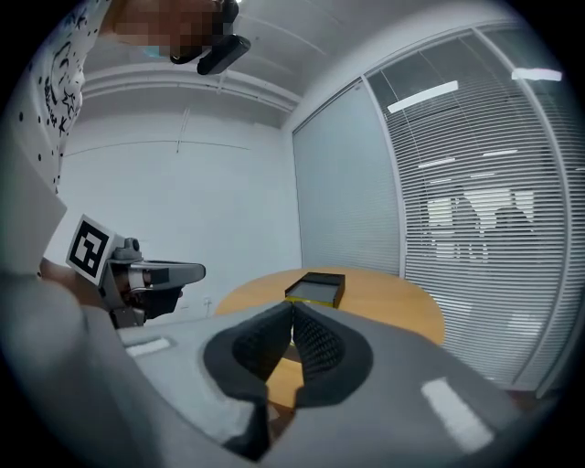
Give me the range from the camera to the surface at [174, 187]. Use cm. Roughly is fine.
120 cm
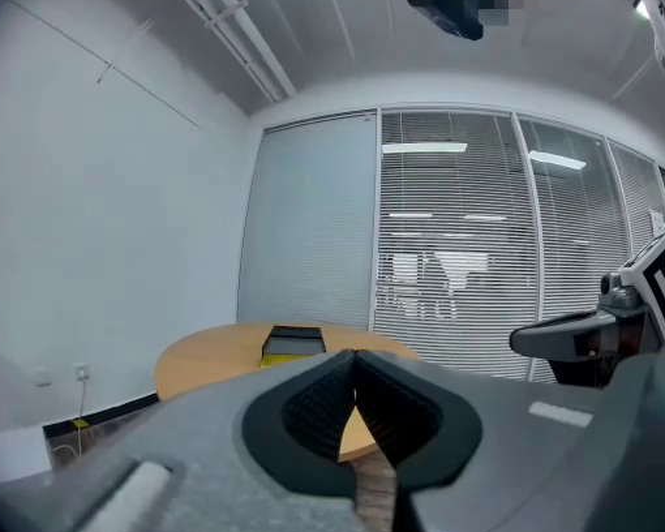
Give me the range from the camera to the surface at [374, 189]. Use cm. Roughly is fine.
132 cm
